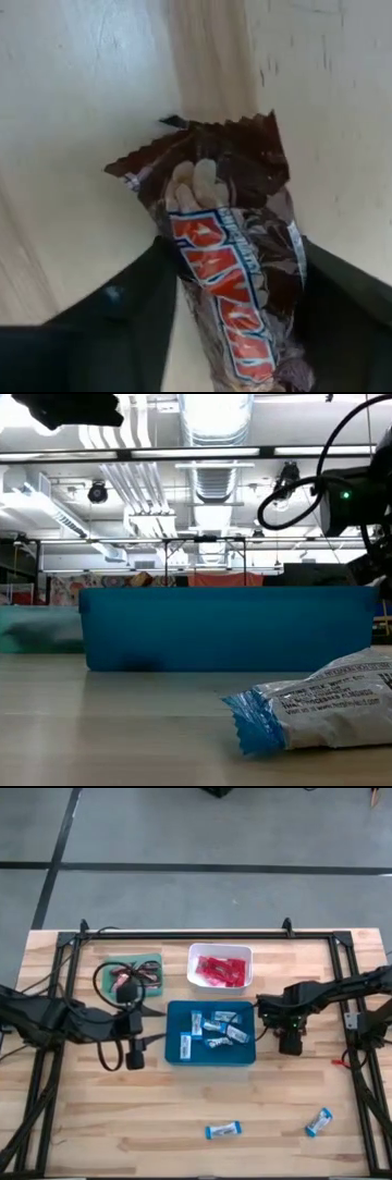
- How far do the arm's fingertips sit from the red label located at (233, 256)? Give it in m. Roughly is fine.
- 0.03 metres
